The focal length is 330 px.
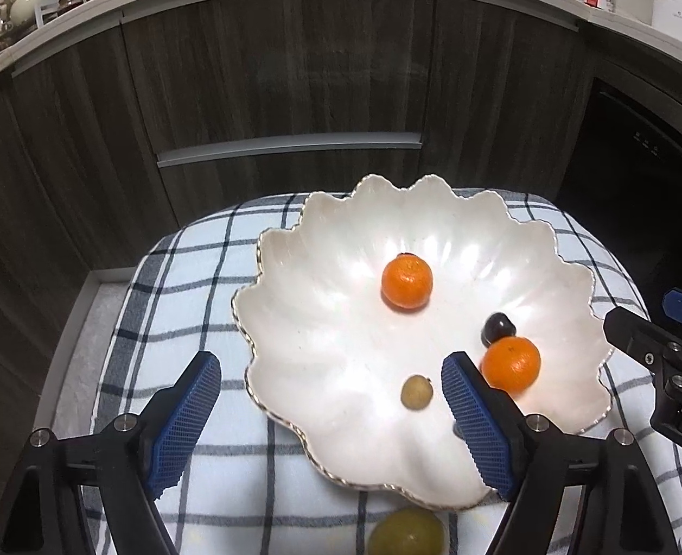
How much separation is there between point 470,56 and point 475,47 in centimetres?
2.4

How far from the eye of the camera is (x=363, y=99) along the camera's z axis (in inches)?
23.23

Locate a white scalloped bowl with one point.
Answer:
[335, 332]

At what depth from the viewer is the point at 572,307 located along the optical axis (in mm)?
235

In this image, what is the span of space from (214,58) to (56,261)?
0.691 m

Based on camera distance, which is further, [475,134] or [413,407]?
[475,134]

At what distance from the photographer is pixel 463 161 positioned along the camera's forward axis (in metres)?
0.709

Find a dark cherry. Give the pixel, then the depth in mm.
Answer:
(497, 328), 248 mm

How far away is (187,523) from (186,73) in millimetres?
679

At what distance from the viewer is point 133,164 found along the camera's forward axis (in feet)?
2.045

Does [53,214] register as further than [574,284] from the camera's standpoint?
Yes

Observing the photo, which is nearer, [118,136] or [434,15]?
[434,15]

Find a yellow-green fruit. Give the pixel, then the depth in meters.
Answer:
(405, 541), 0.136 meters

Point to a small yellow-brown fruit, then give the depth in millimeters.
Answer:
[416,392], 215 millimeters

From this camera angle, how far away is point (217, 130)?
0.605 metres

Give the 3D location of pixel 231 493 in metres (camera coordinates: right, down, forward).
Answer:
(-0.072, 0.148, 0.183)

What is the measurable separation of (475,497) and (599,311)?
26.5 centimetres

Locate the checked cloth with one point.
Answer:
[205,278]

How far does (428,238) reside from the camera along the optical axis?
322mm

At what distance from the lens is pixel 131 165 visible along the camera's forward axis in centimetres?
62.5

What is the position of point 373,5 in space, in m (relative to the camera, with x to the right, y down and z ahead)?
(0.063, -0.480, 0.445)

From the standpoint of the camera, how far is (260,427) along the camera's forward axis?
21.8cm
